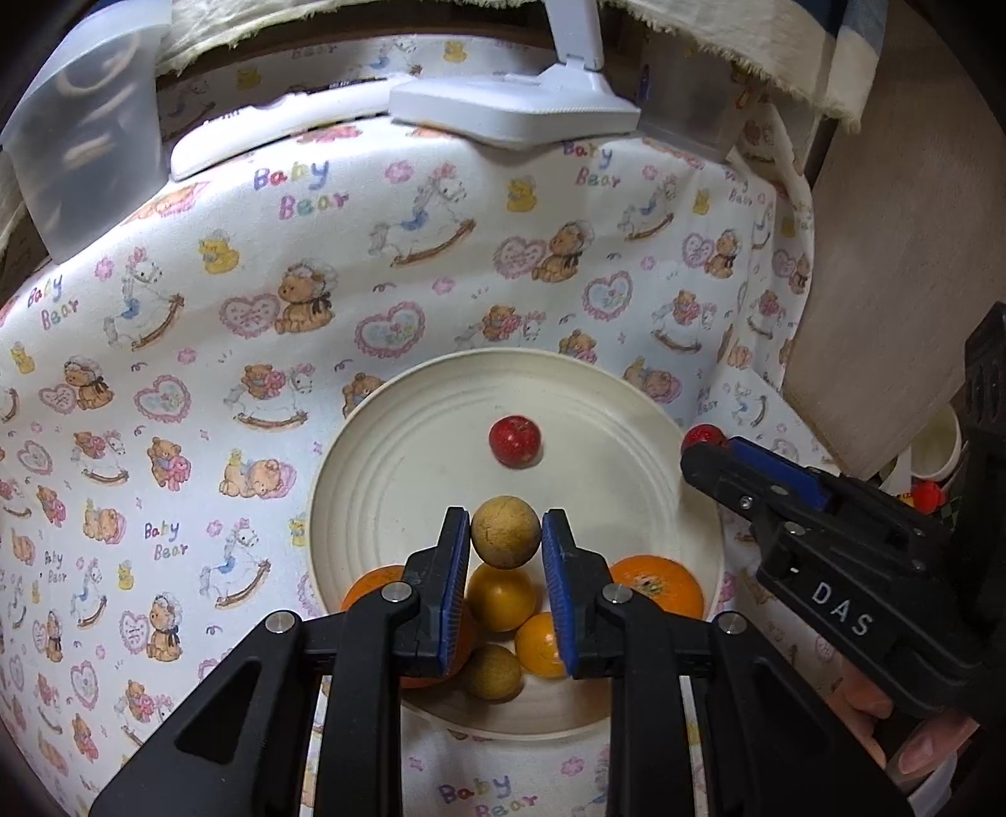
A curtain drawn across the picture starting from the left side would cover which first, the small red fruit at (514,440) or the flat white bar?
A) the flat white bar B) the small red fruit
Answer:
A
To grab the flat white bar from the side while staying clear of the small red fruit at (514,440), approach from its right or left side, camera's view?
A) right B) left
Answer:
B
Suppose a lens blur is added that grows stronger with distance from the camera. Which of the small red fruit at (514,440) or the tan ball would be more blurred?
A) the tan ball B) the small red fruit
Answer:
B
In a depth map coloured red for near and blue for far, would the small red fruit at (514,440) be bluer than the tan ball?
A) yes B) no
Answer:
A
Measuring in pixels up from the bottom edge of the photo, is the tan round fruit at (507,533) at a lesser height than the flat white bar?
A) no B) yes
Answer:
B
